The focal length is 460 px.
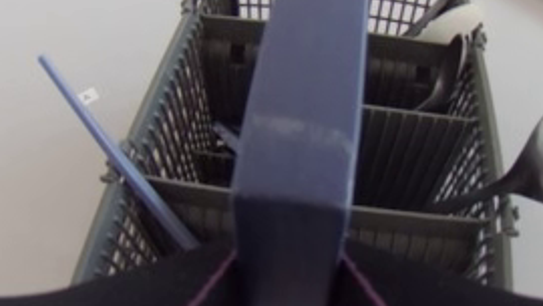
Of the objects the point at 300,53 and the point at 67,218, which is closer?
the point at 300,53

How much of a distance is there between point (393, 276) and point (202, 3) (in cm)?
21.8

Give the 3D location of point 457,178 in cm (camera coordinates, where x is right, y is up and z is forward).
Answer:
(10.2, -1.5, 23.6)

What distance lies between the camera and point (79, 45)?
1.237 feet

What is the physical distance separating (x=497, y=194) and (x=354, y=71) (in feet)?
0.483

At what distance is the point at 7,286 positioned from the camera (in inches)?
9.97

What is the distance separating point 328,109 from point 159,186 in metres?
0.144

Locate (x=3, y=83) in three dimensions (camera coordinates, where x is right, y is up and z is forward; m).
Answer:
(-0.238, 0.057, 0.351)

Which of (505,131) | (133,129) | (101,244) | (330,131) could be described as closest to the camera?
(330,131)

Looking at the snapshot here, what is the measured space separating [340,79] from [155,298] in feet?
0.150

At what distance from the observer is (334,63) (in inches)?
3.03

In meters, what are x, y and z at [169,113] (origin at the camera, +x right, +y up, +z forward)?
(-0.052, 0.020, 0.228)

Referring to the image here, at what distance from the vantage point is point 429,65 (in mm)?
266

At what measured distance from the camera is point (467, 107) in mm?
238

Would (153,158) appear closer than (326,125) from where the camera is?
No

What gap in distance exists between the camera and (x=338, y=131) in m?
0.072

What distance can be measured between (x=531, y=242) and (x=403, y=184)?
11.6cm

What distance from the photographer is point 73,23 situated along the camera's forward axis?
15.53 inches

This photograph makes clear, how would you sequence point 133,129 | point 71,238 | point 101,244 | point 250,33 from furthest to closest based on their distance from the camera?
point 71,238, point 250,33, point 133,129, point 101,244

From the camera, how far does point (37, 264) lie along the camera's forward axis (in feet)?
0.867

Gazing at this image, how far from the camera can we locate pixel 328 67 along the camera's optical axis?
7.7 cm
